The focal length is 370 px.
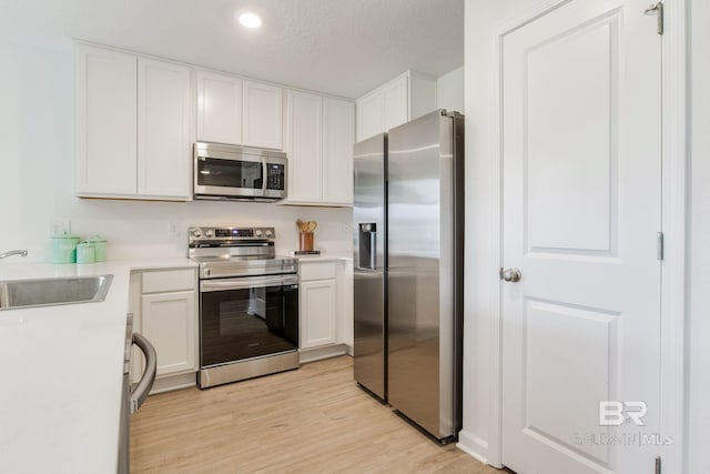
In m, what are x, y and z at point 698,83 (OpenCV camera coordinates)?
(1.07, -0.48, 1.15)

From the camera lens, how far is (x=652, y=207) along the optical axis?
4.09 feet

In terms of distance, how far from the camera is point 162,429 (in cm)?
212

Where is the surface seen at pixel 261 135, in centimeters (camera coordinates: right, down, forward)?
(-80, -86, 314)

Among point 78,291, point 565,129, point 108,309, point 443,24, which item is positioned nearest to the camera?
point 108,309

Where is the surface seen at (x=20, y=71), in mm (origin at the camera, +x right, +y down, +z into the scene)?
(-2378, -1175, 2613)

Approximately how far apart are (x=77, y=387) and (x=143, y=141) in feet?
8.38

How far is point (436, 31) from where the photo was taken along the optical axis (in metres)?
2.41

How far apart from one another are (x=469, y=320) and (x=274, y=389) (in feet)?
5.04

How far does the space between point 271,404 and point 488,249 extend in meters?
1.70

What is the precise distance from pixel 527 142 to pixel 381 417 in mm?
1746

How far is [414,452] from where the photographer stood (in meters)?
1.88

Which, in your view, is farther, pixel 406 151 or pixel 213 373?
pixel 213 373

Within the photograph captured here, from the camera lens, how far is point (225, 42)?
2.51 m

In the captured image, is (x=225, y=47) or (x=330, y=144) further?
(x=330, y=144)

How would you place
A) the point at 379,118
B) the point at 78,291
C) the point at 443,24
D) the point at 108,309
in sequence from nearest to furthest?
1. the point at 108,309
2. the point at 78,291
3. the point at 443,24
4. the point at 379,118

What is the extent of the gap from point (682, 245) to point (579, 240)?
32 cm

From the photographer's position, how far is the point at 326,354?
3.31 meters

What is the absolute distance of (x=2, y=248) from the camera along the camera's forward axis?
256 centimetres

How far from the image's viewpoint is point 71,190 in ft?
9.01

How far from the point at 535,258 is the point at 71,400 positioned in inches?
64.1

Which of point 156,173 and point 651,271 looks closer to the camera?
point 651,271

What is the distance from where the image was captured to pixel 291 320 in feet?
9.92
